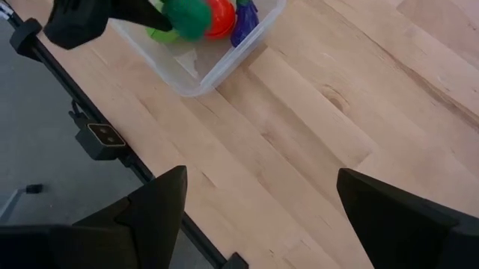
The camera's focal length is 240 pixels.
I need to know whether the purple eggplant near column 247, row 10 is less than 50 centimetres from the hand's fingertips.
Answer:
yes
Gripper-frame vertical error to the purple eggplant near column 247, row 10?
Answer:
up 9.7 centimetres
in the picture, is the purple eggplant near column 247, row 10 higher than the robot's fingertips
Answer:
yes
